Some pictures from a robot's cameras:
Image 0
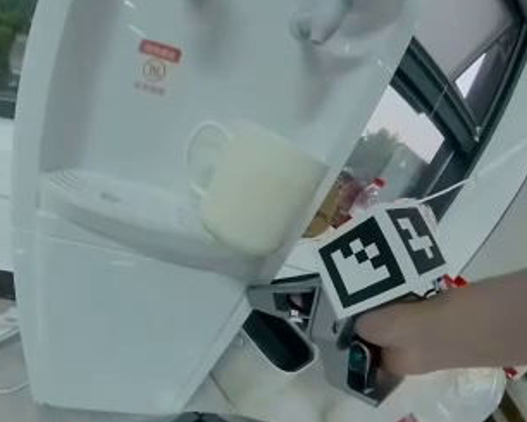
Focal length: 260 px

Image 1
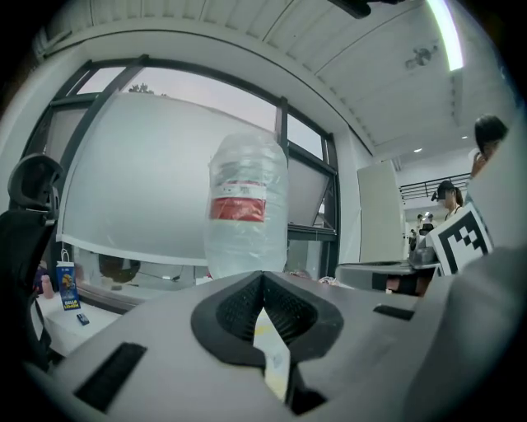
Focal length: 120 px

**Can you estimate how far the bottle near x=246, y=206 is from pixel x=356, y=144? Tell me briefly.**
Estimated: 202.9 centimetres.

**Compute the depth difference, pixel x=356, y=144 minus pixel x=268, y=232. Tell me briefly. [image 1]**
Roughly 112.5 centimetres.

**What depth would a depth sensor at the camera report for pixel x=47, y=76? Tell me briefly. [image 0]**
Maybe 15.1 centimetres.

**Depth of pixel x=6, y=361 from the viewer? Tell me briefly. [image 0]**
I'd say 29.6 centimetres.

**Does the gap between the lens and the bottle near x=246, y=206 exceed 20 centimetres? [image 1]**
Yes.

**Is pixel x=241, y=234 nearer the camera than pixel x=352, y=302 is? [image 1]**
No.

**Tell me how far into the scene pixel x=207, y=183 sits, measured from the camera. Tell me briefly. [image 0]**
Maybe 22.8 centimetres.

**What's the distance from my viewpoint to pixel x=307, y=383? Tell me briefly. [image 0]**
Depth: 70.3 centimetres.

